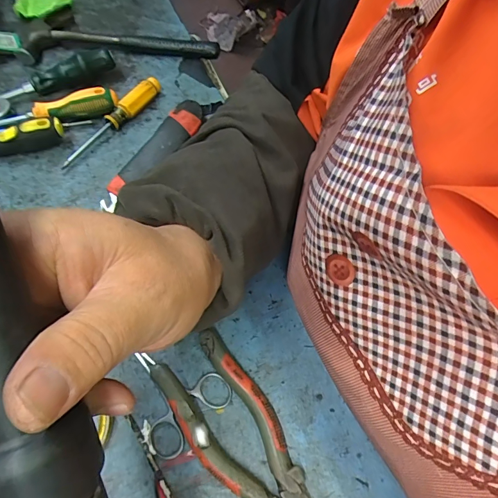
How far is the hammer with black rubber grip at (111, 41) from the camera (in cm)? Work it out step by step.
Opposite edges: (27, 42), (219, 46)
True size parallel to the image plane: about 24.7 cm
Apparent size = sqrt((219 - 27)^2 + (46 - 42)^2) = 192 px
Focal length: about 390 px
Depth = focal length * true size / apparent size = 390 * 24.7 / 192 = 50.2 cm
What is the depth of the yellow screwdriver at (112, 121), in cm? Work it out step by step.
Opposite edges: (62, 165), (159, 81)
True size parallel to the image plane: about 14.0 cm
Apparent size = sqrt((159 - 62)^2 + (165 - 81)^2) = 128 px
Depth = focal length * true size / apparent size = 390 * 14.0 / 128 = 42.7 cm
